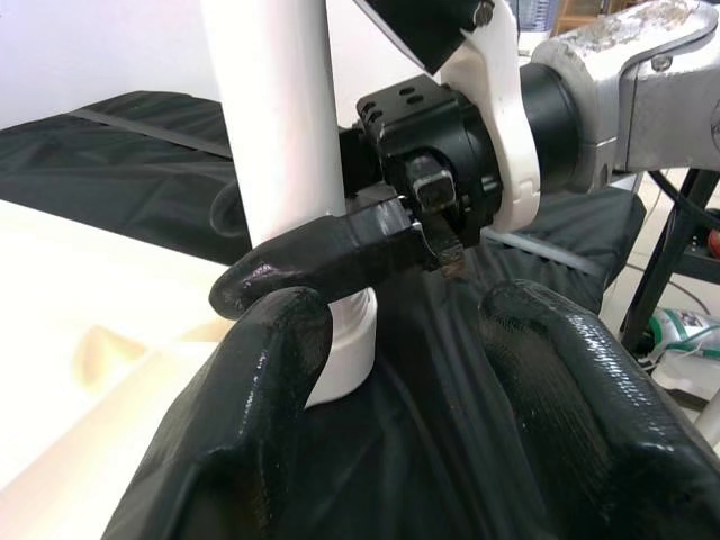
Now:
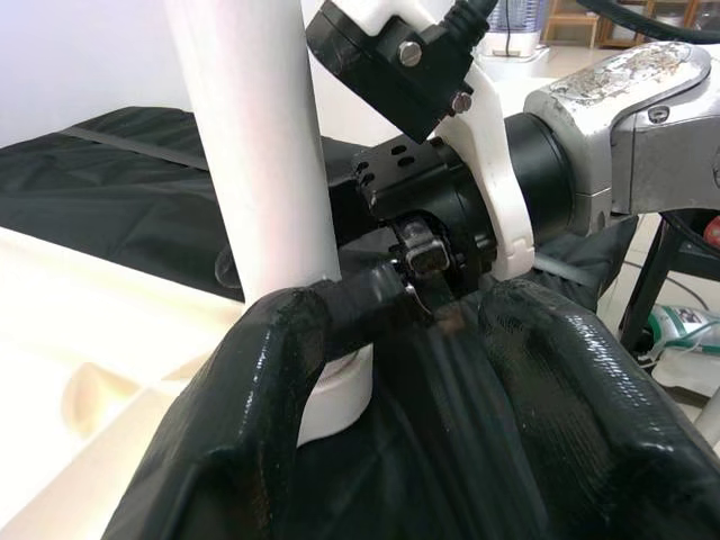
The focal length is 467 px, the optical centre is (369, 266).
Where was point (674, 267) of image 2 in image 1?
[677, 269]
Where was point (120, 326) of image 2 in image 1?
[126, 297]
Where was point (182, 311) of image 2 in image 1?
[188, 283]
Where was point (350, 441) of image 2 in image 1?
[353, 414]
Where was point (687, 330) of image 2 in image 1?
[689, 333]
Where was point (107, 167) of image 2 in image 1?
[115, 147]
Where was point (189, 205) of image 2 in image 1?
[196, 185]
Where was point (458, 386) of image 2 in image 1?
[462, 364]
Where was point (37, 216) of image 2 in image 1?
[45, 192]
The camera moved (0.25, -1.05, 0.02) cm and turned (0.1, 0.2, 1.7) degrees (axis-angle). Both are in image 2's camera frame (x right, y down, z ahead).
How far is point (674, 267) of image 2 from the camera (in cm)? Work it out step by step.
Same point in image 1: (677, 269)
Lens distortion: small
Corrected for the turn = (677, 269) rotated by (-0.1, -0.2, -1.7) degrees = (675, 261)
Shift in y = 261 - 267 = -6 px, too small to triangulate
Depth by eye ≈ 91.0 cm
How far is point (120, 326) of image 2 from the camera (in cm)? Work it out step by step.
Same point in image 1: (126, 297)
Lens distortion: small
Corrected for the turn = (126, 297) rotated by (-0.1, -0.2, -1.7) degrees = (125, 305)
Shift in y = 305 - 326 = -21 px
Pixels from centre = 305 - 266 = 39 px
Depth = (focal length * move down - pixels from centre * move ahead) / shift = (467 * (-1.05) - 39 * 0.02) / (-21) = (-490.35 - 0.78) / (-21) = -491.13 / (-21) = 23.4 cm
